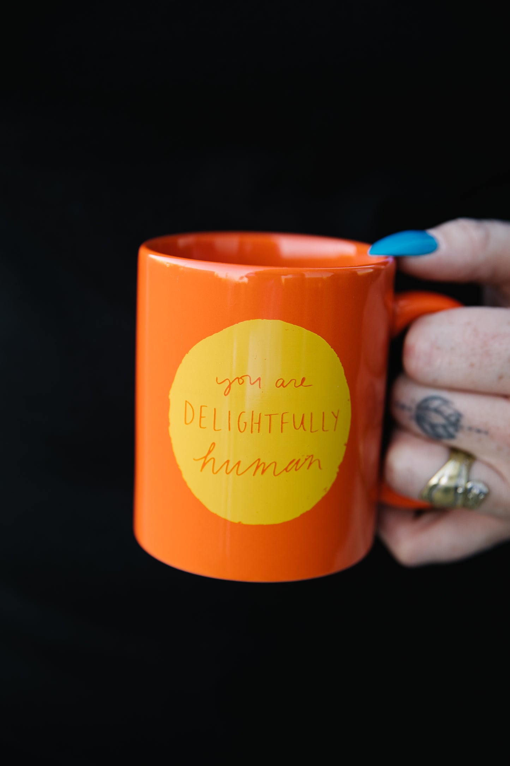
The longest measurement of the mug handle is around 7.0 cm.
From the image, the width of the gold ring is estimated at 2.1 cm.
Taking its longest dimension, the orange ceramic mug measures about 10.1 cm.
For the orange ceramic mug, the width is 7.2 cm.
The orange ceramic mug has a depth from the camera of 25.8 cm.
